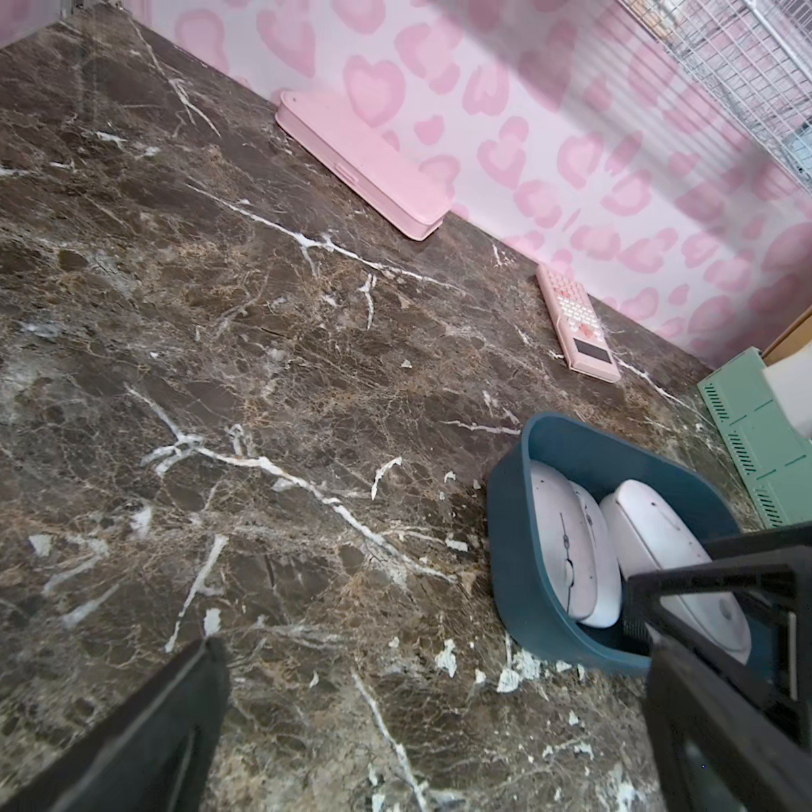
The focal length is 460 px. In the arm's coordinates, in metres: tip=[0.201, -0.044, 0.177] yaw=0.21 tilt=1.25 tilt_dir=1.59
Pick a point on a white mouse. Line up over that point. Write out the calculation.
White mouse: at (653, 539)
Going straight down, the gripper lands at: (254, 755)
Offset right in the image ≈ 0.143 m
Offset up in the image ≈ 0.075 m
Image right, in the arm's axes = (cos(yaw), sin(yaw)) = (cos(0.21), sin(0.21)) = (0.978, 0.208)
Image up, in the arm's axes = (-sin(yaw), cos(yaw)) = (-0.208, 0.978)
Move = offset right × image right + offset up × image up = 0.143 × (0.978, 0.208) + 0.075 × (-0.208, 0.978) = (0.124, 0.103) m
New position = tip + move = (0.201, -0.044) + (0.124, 0.103) = (0.325, 0.059) m
Distance to move = √(0.124² + 0.103²) = 0.161 m
Lined up before moving (within 0.02 m)? 0.161 ≥ 0.02, so no
